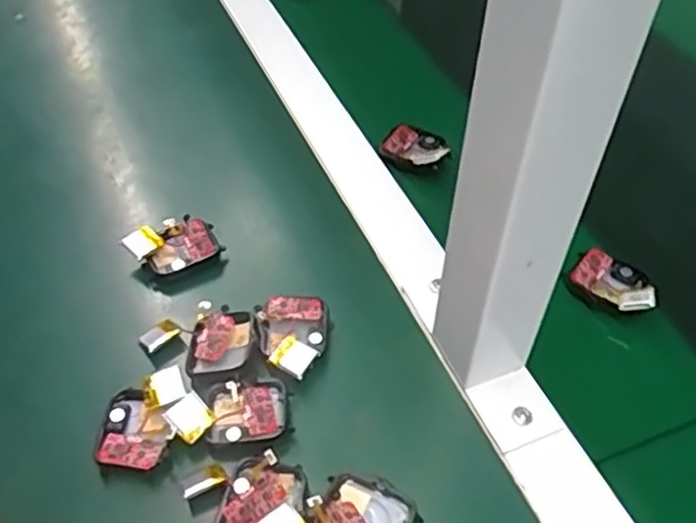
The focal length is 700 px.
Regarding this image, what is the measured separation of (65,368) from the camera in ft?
1.31

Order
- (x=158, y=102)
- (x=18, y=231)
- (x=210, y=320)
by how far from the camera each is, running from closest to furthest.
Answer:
1. (x=210, y=320)
2. (x=18, y=231)
3. (x=158, y=102)

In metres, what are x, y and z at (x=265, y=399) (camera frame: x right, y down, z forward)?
(-0.043, 0.073, 0.369)

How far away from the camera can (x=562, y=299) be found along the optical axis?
0.43m

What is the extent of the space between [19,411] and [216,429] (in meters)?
0.11

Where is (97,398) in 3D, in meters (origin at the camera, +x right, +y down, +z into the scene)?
(-0.136, 0.074, 0.380)

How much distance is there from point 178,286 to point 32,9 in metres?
0.37

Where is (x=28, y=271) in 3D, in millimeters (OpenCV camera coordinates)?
(-202, 7, 444)

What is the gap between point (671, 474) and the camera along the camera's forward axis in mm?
367

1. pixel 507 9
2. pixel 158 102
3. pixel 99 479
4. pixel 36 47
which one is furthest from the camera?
pixel 36 47

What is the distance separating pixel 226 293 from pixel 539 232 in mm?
226

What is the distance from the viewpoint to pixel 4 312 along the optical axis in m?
0.42

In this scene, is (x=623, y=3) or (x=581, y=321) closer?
(x=623, y=3)

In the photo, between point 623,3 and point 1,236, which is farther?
point 1,236

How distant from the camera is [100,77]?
567 mm

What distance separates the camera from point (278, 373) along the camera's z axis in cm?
38.0

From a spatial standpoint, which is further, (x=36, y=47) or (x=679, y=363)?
(x=36, y=47)

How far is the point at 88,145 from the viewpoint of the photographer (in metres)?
0.51

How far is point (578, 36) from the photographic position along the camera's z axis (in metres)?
0.22

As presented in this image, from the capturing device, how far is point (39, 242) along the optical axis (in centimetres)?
45.8

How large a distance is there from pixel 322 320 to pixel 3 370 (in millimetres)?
184

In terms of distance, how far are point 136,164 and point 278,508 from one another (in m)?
0.28

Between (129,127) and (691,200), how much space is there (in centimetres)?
51.2
